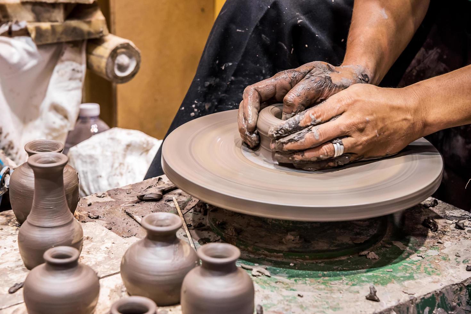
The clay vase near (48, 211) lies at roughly 37.9 in from the camera.
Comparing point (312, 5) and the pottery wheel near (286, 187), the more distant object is point (312, 5).
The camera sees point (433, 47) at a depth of 55.4 in.
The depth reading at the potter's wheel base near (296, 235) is 42.3 in.
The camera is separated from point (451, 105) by 44.5 in.
